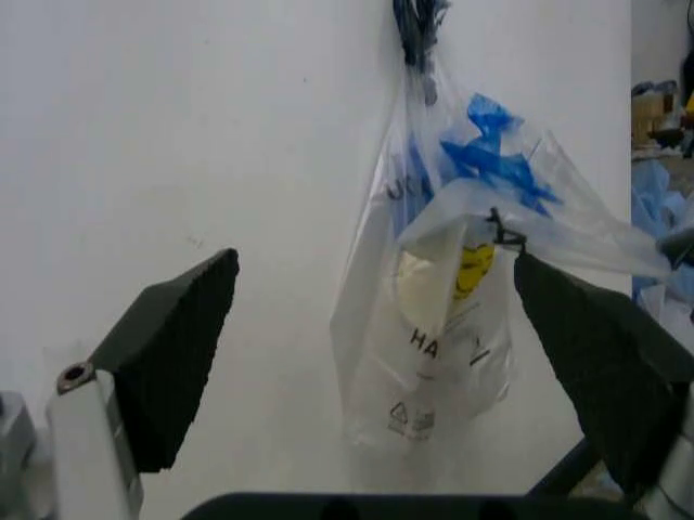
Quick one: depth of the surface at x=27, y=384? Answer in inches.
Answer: About 10.1 in from the camera.
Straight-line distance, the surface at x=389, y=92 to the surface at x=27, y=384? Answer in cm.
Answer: Roughly 37.6 cm.
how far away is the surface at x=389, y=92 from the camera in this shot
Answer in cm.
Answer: Somewhere near 38.8 cm.
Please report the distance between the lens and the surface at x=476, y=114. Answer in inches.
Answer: 15.0 in from the camera.
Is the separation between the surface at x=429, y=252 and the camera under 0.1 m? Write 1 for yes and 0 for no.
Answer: 0
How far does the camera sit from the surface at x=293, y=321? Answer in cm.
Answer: Around 35.1 cm.
